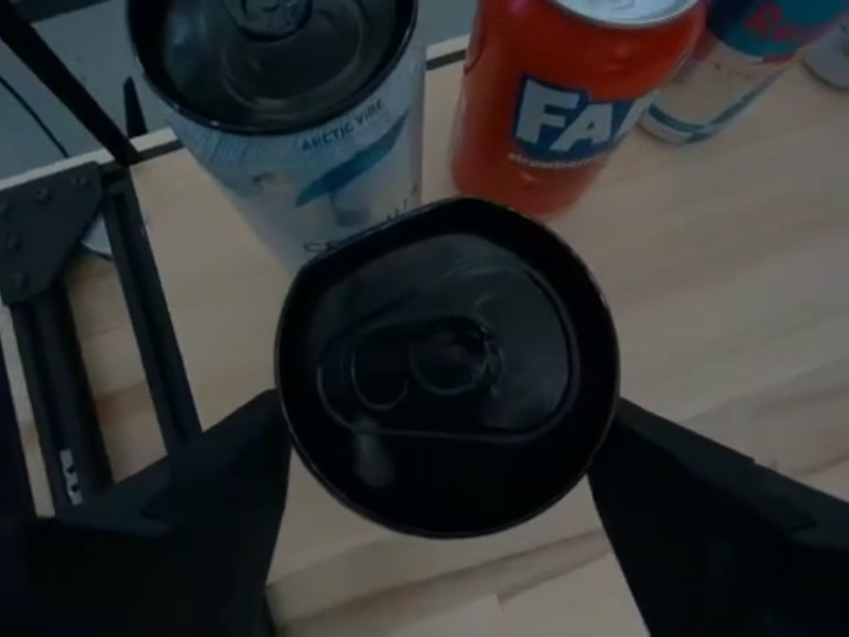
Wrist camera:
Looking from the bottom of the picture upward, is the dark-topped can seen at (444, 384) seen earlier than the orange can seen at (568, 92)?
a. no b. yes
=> b
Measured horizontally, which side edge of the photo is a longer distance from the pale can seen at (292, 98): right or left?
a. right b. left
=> a
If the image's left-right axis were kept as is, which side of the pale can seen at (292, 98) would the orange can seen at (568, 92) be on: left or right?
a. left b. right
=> b
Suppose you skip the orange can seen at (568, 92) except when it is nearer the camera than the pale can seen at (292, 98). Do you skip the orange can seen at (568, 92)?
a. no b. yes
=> b
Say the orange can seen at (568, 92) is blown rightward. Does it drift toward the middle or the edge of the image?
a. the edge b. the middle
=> a
